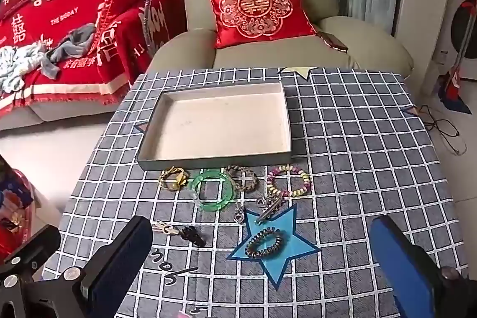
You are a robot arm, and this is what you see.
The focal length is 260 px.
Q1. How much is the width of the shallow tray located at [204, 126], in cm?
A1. Maybe 30.6 cm.

